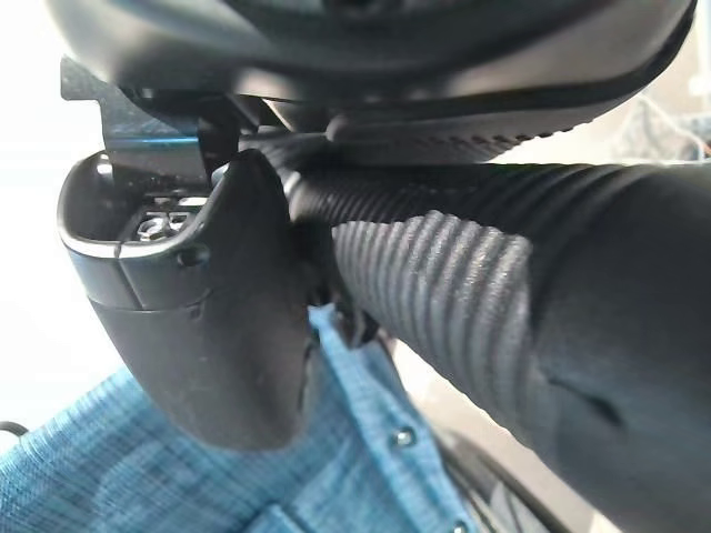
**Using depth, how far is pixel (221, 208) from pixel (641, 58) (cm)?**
7.4 centimeters

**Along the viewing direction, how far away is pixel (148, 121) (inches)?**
2.4 inches

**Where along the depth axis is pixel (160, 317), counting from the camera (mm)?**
64 millimeters

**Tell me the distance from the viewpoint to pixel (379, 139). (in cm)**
6.7 centimeters

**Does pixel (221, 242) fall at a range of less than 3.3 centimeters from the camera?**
no

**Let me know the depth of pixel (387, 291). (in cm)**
6.6 centimeters

